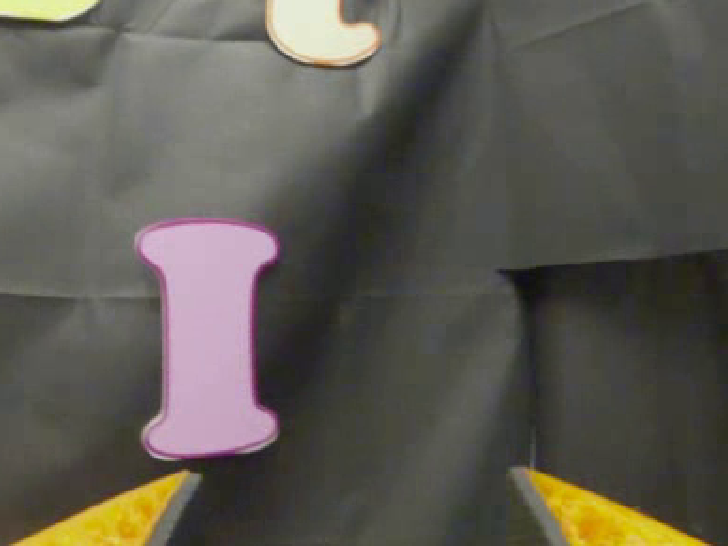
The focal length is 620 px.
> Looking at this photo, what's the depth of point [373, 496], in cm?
73.9 centimeters or so.
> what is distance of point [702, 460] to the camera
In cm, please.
It's 58.2 centimeters away.
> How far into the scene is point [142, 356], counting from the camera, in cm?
Looks like 61.7 centimeters.
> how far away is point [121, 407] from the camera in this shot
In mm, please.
I'd estimate 600 millimeters.
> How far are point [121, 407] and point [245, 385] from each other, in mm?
Just about 145 millimeters.
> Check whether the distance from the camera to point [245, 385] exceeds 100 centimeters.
no
